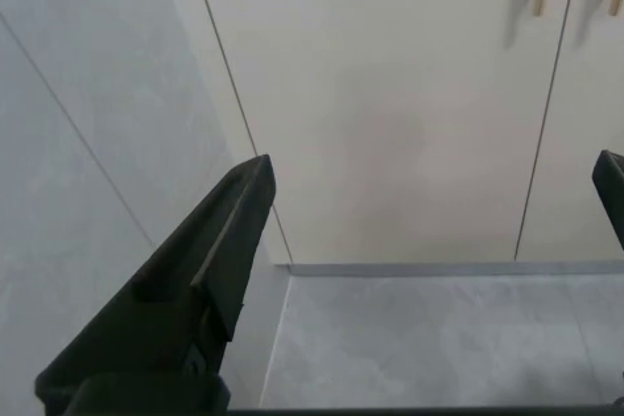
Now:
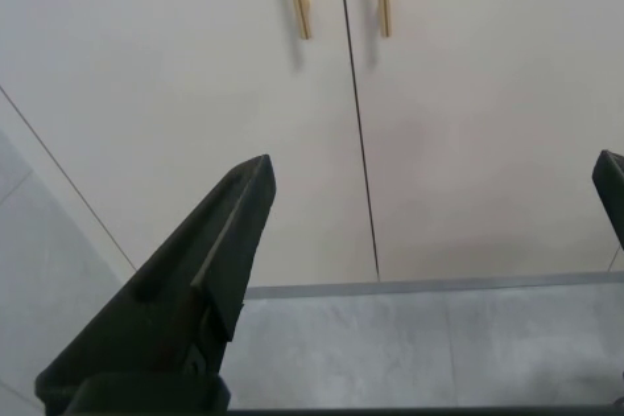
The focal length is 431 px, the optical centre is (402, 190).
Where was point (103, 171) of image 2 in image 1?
[292, 142]
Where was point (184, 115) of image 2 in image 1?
[390, 89]
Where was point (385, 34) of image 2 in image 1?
[610, 16]
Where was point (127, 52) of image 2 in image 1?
[360, 25]
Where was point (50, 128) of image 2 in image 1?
[258, 99]
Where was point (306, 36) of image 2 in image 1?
[539, 15]
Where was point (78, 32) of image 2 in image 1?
[321, 5]
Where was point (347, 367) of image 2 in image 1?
[480, 344]
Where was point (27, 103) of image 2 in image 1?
[245, 74]
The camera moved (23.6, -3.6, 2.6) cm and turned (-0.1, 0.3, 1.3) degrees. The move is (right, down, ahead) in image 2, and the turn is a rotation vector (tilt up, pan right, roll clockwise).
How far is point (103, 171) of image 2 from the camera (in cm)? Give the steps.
In image 1: (292, 142)
Lens distortion: small
With the camera's turn undone = (292, 142) rotated by (0.1, -0.3, -1.3) degrees = (289, 144)
Shift in x = 289 - 103 = 186 px
Pixels from centre = 289 - 402 = -113 px
Depth = (focal length · move right - pixels from centre · move ahead) / shift = (431 · 23.6 - (-113) · 2.6) / 186 = (10171.6 - (-293.8)) / 186 = 10465.4 / 186 = 56.3 cm
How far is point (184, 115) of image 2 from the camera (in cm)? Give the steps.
In image 1: (390, 89)
Lens distortion: small
With the camera's turn undone = (390, 89) rotated by (0.1, -0.3, -1.3) degrees = (385, 89)
Shift in x = 385 - 184 = 201 px
Pixels from centre = 385 - 402 = -17 px
Depth = (focal length · move right - pixels from centre · move ahead) / shift = (431 · 23.6 - (-17) · 2.6) / 201 = (10171.6 - (-44.2)) / 201 = 10215.8 / 201 = 50.8 cm
